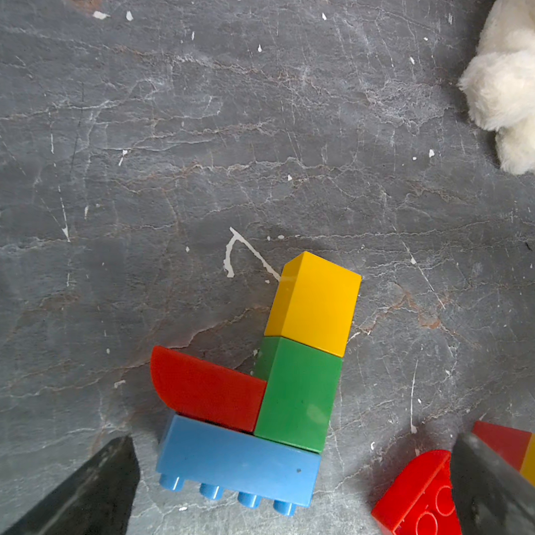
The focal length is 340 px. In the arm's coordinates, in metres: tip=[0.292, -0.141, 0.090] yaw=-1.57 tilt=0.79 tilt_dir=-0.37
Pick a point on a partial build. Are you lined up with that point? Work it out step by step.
Partial build: at (282, 398)
Going straight down, the gripper lands at: (254, 430)
Gap right in the image ~ 0.012 m
Gap up in the image ~ 0.011 m
Image right, in the arm's axes = (cos(yaw), sin(yaw)) = (cos(-1.57), sin(-1.57)) = (0.001, -1.000)
Image up, in the arm's axes = (-sin(yaw), cos(yaw)) = (1.000, 0.001)
Move = gap right * image right + gap up * image up = 0.012 * (0.001, -1.000) + 0.011 * (1.000, 0.001) = (0.011, -0.012) m
Goal = tip + move = (0.292, -0.141) + (0.011, -0.012) = (0.303, -0.153) m
Length of the move = sqrt(0.011**2 + (-0.012)**2) = 0.016 m
Lined up (within 0.02 m)? 0.016 < 0.02, so yes
